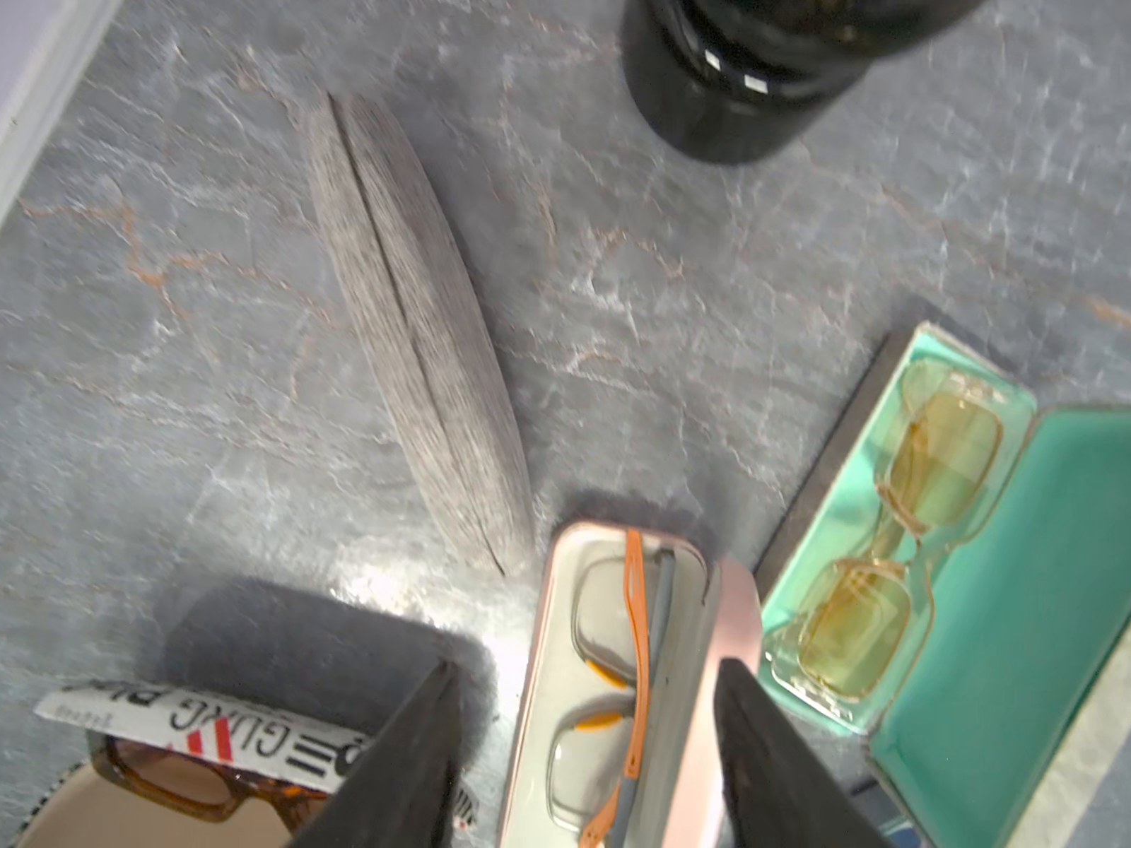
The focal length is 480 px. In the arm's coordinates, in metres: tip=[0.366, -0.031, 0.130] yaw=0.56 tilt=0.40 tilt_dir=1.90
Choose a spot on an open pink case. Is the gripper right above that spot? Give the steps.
Open pink case: pixel (734, 608)
Spot straight below the gripper: (551, 518)
Gap right in the picture ≈ 0.054 m
Gap up in the picture ≈ -0.009 m
Picture right, in the arm's axes = (cos(yaw), sin(yaw)) = (cos(0.56), sin(0.56)) = (0.847, 0.531)
Picture up, in the arm's axes = (-sin(yaw), cos(yaw)) = (-0.531, 0.847)
Move = gap right × picture right + gap up × picture up = 0.054 × (0.847, 0.531) + (-0.009) × (-0.531, 0.847) = (0.051, 0.021) m
Goal = tip + move = (0.366, -0.031) + (0.051, 0.021) = (0.417, -0.010) m
Distance to move = √(0.051² + 0.021²) = 0.055 m
Lined up (within 0.02 m)? 0.055 ≥ 0.02, so no
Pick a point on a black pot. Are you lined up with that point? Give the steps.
Black pot: pixel (722, 112)
Spot straight below the gripper: (551, 518)
Gap right in the picture ≈ 0.060 m
Gap up in the picture ≈ 0.144 m
Picture right, in the arm's axes = (cos(yaw), sin(yaw)) = (cos(0.56), sin(0.56)) = (0.847, 0.531)
Picture up, in the arm's axes = (-sin(yaw), cos(yaw)) = (-0.531, 0.847)
Move = gap right × picture right + gap up × picture up = 0.060 × (0.847, 0.531) + 0.144 × (-0.531, 0.847) = (-0.026, 0.154) m
Goal = tip + move = (0.366, -0.031) + (-0.026, 0.154) = (0.340, 0.123) m
Distance to move = √((-0.026)² + 0.154²) = 0.156 m
Lined up (within 0.02 m)? 0.156 ≥ 0.02, so no
